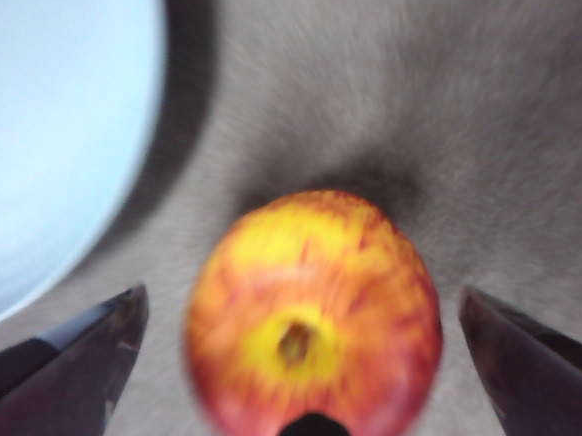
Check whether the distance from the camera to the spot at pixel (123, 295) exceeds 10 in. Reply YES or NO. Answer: NO.
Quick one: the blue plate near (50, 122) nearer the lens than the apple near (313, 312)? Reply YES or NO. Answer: NO.
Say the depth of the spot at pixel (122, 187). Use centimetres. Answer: 15.7 cm.
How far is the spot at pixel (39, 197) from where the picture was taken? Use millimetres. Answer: 175 mm.
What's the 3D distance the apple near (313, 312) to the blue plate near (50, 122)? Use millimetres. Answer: 130 mm.
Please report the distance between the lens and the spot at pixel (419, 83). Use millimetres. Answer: 165 mm.
